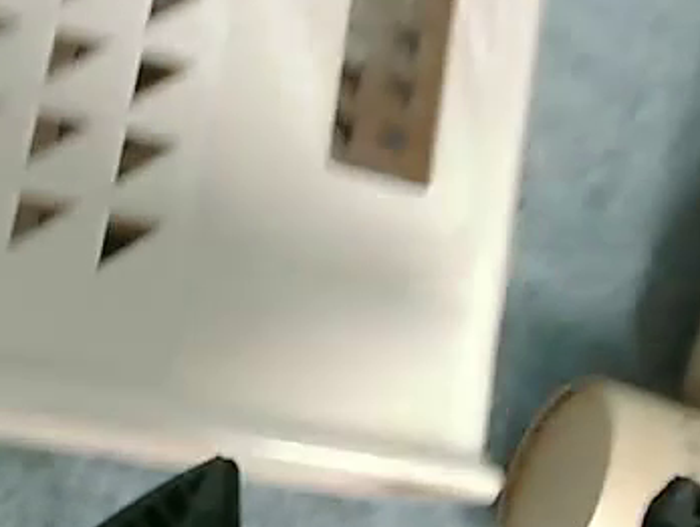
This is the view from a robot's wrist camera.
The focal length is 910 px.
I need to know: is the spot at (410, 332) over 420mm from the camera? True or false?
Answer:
False
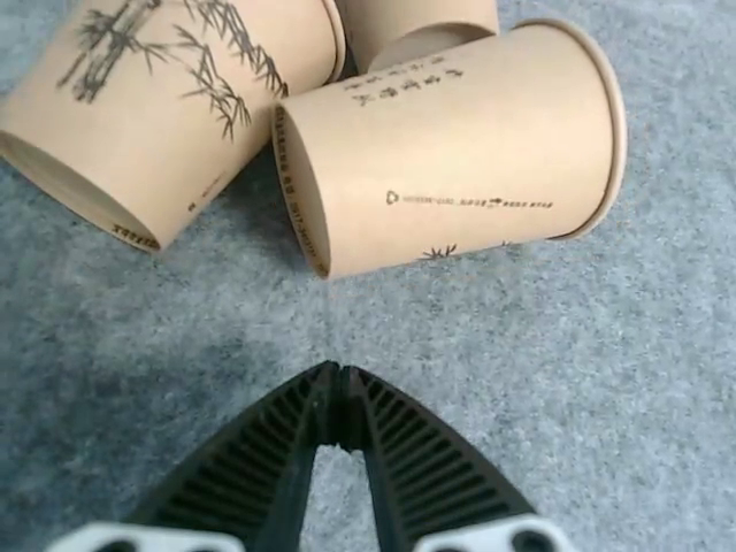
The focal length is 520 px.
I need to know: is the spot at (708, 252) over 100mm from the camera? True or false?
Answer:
True
